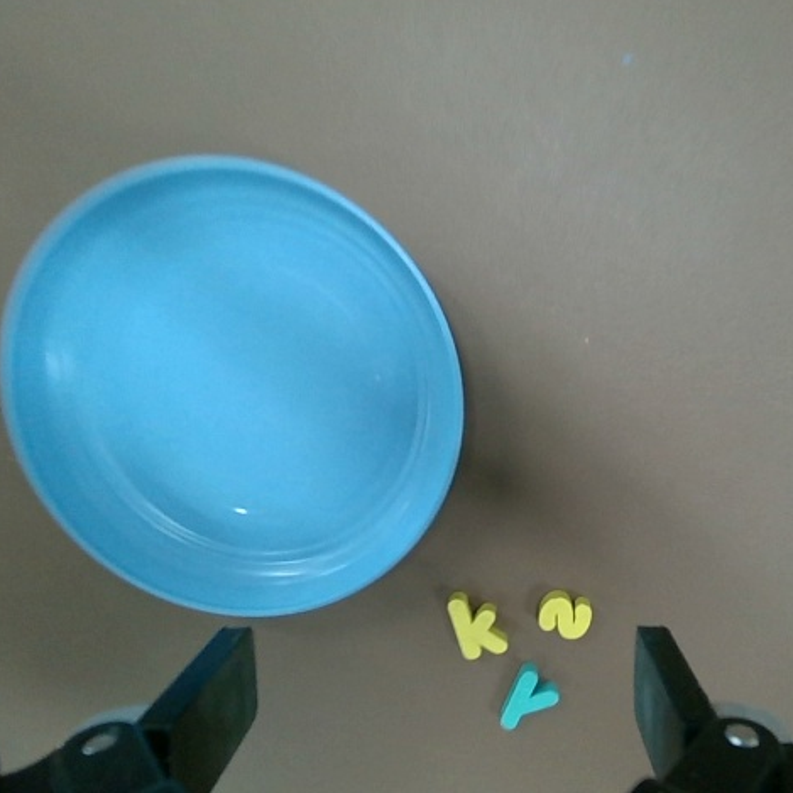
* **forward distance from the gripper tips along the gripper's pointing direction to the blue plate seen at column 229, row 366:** 5.4in
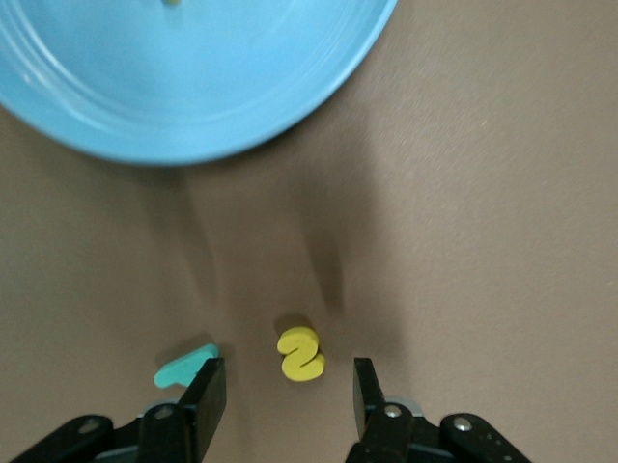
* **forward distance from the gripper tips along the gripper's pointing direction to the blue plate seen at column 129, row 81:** 0.4in
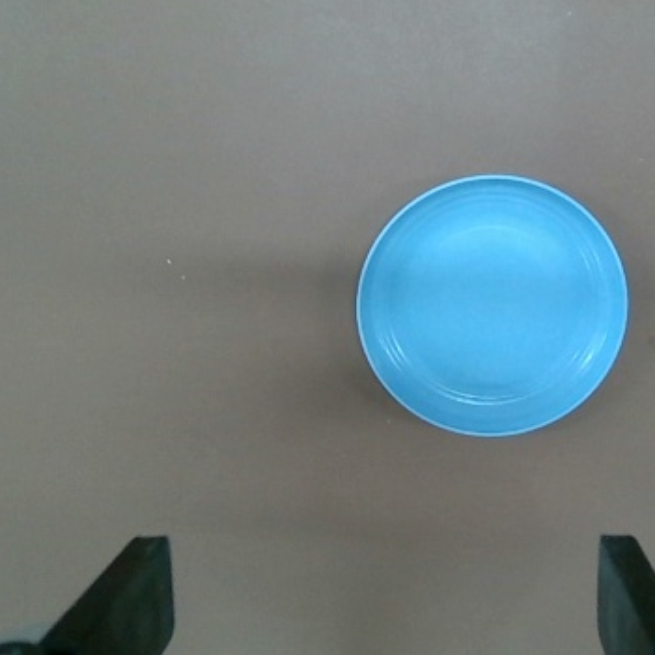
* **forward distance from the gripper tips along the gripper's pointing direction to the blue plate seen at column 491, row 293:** 15.2in
